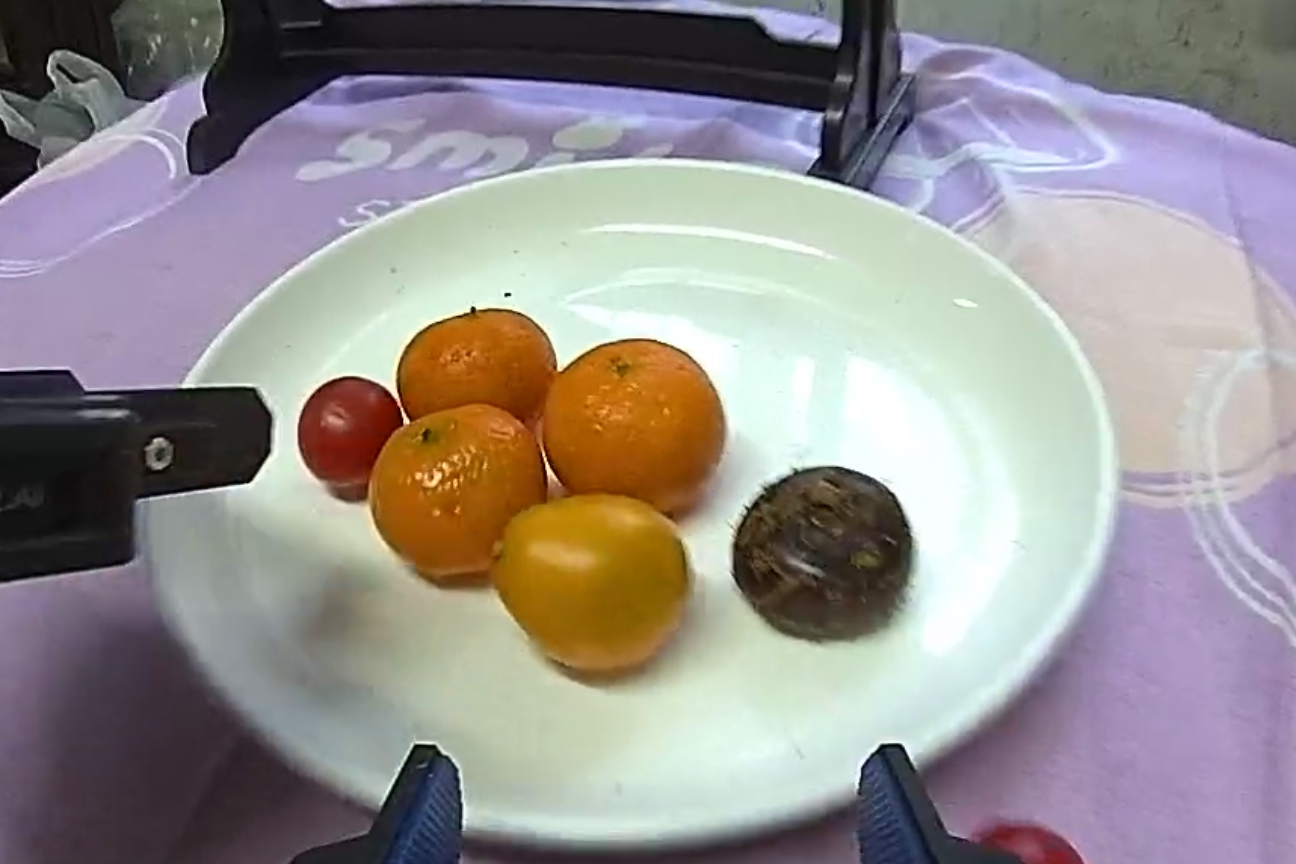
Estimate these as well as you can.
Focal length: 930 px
Is the dark brown fruit at (x=820, y=547) narrower than 90 mm or not?
a. Yes
b. No
a
Given the round orange fruit at (x=493, y=357), is the dark brown fruit at (x=820, y=547) left or right of it in the image?
a. right
b. left
a
Tell me: right or left, which way does the white plate at (x=863, y=336) have to move to be centred across the width of the photo?
a. right
b. left
b
Which way in the image, up or down, should the robot move the round orange fruit at (x=493, y=357) to put it at the dark brown fruit at (x=820, y=547)?
a. down
b. up
a
For moving the white plate at (x=863, y=336) to the dark brown fruit at (x=820, y=547), state the direction in the image: up or down.
a. down
b. up
a
